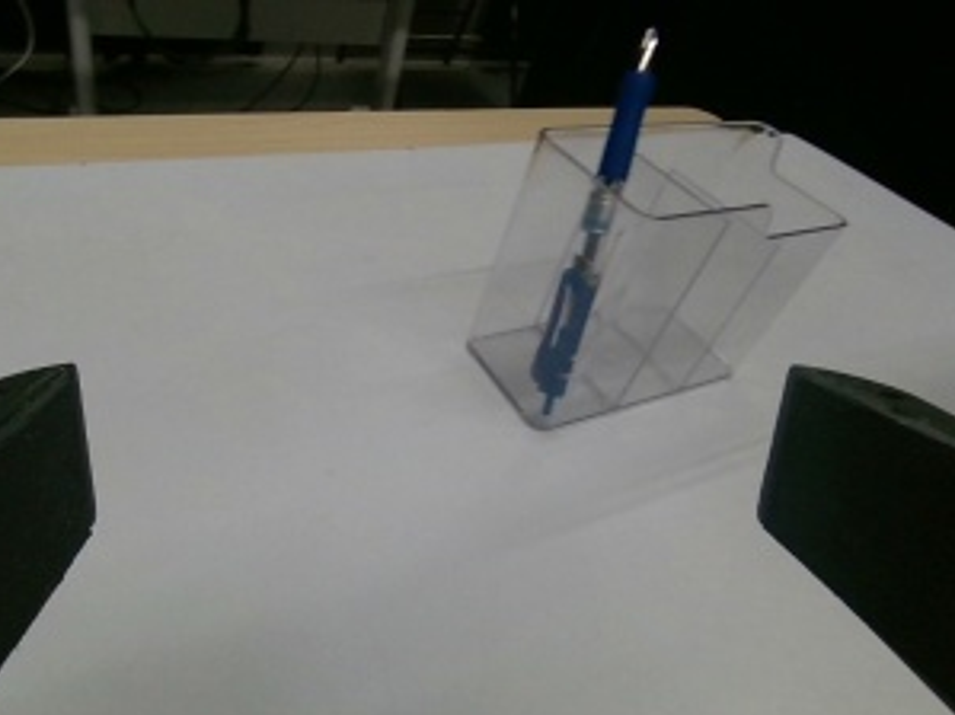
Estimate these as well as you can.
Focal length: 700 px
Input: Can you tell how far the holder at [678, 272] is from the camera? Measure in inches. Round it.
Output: 10 in.
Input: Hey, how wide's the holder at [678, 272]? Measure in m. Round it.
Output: 0.16 m.
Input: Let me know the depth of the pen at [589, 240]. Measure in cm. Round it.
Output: 24 cm.
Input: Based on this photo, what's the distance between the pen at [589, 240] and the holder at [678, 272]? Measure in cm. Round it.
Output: 4 cm.
